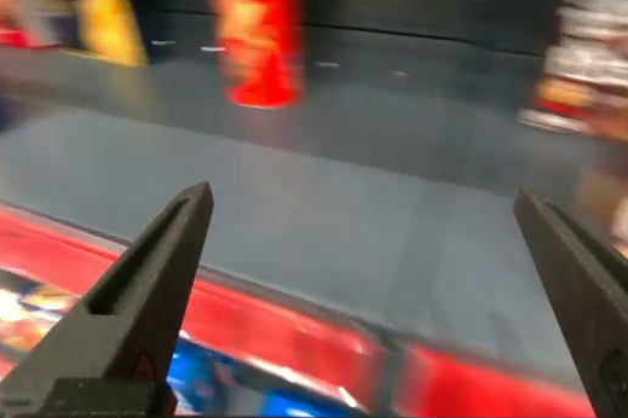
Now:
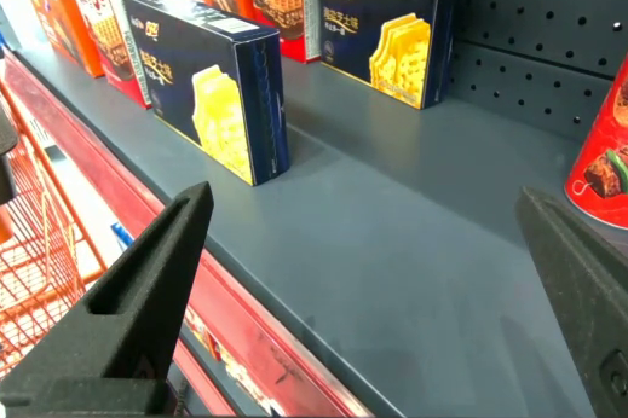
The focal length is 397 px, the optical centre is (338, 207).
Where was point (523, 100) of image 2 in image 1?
hidden
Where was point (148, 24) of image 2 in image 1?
out of view
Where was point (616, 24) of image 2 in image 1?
out of view
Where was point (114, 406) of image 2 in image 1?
on the gripper
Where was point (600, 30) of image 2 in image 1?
out of view
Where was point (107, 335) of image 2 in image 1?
on the gripper
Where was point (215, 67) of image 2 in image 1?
out of view
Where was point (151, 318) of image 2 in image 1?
on the gripper
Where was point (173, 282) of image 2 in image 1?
on the gripper
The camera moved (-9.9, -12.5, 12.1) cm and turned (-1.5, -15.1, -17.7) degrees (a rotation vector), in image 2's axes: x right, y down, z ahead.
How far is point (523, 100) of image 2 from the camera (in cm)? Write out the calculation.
Same point in image 1: hidden, so can't triangulate
Depth ≈ 38.4 cm
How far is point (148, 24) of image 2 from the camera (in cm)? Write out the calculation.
Same point in image 1: out of view, so can't triangulate
Depth ≈ 30.1 cm
